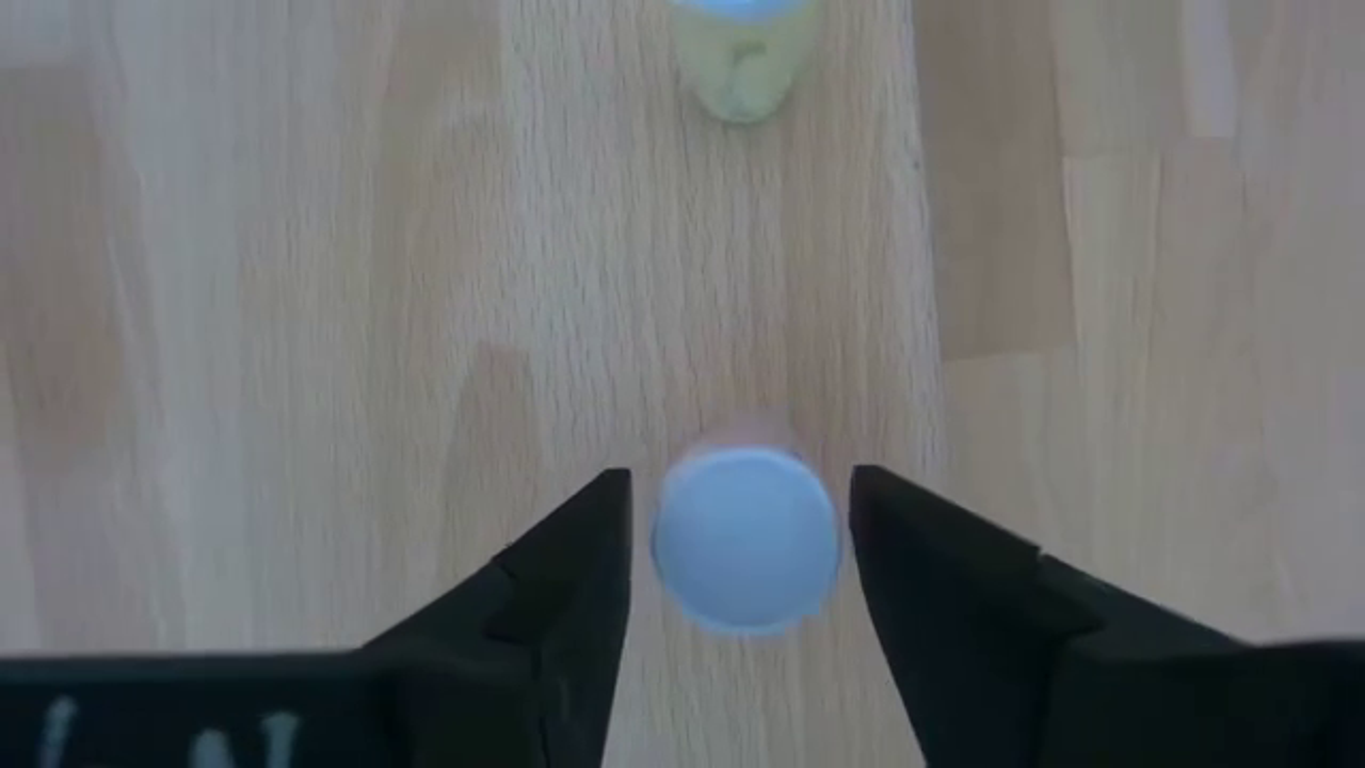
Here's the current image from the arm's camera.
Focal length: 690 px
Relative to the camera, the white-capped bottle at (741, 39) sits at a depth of 107 mm.
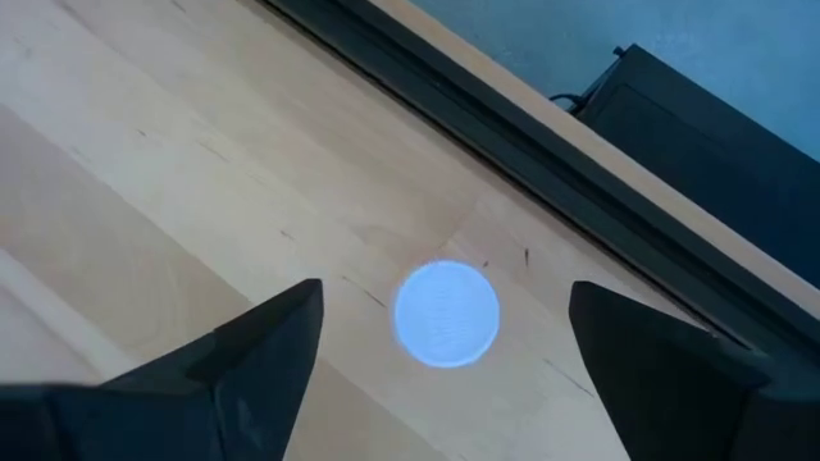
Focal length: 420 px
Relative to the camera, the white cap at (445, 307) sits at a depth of 103 mm.
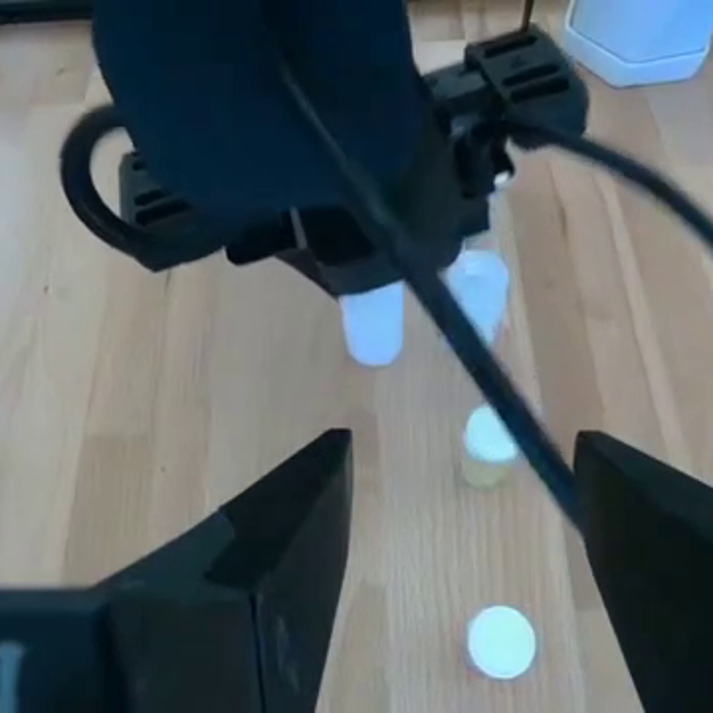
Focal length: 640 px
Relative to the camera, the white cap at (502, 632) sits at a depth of 251 mm.
